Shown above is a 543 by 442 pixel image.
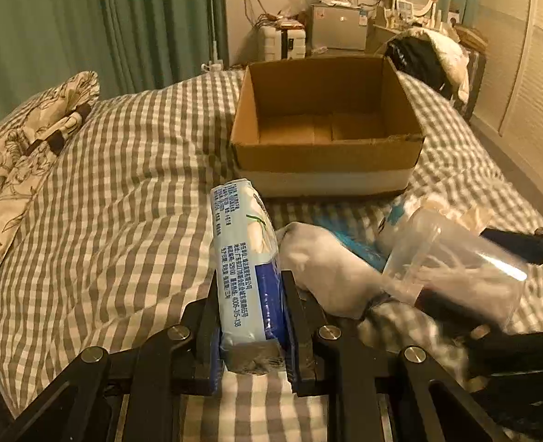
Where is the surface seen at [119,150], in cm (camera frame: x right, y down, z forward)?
(-21.5, -9.9, 35.5)

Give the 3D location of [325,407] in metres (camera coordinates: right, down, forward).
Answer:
(0.037, 0.120, 0.153)

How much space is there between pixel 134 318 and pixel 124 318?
1.1 centimetres

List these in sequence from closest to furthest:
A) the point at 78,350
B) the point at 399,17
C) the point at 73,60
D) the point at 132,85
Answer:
the point at 78,350
the point at 73,60
the point at 399,17
the point at 132,85

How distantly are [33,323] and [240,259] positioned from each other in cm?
32.0

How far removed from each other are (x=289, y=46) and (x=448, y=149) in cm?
150.1

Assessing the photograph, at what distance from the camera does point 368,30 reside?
5.642 ft

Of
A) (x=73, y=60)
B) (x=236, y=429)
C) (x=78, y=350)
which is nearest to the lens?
(x=236, y=429)

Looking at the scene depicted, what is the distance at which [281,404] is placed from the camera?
14.8 cm

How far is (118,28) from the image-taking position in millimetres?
1532

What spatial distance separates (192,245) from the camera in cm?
24.8

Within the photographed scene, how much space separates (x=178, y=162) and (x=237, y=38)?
1.945m

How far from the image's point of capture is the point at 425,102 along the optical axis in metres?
0.408

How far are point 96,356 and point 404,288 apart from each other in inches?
5.96

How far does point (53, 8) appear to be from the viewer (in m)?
0.807

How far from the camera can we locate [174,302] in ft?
0.655

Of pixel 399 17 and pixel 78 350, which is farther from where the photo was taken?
pixel 399 17

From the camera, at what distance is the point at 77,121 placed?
412 millimetres

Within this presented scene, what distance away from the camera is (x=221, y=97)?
1.509 feet

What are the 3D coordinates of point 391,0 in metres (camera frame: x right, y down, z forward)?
(0.981, -1.680, 1.573)

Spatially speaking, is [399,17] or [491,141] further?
[491,141]

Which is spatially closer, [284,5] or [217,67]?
[217,67]

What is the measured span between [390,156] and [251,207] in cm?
22.7
